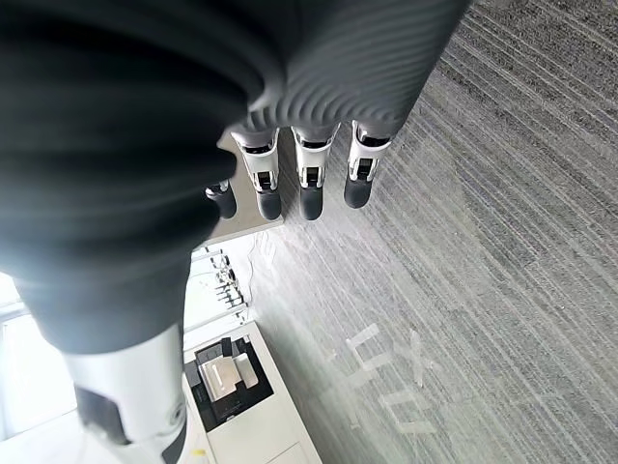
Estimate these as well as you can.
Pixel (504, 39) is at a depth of 591 mm.
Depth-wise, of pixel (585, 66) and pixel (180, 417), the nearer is pixel (180, 417).
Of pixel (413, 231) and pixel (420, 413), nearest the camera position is pixel (413, 231).
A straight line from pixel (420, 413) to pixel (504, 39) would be 1132 mm long.
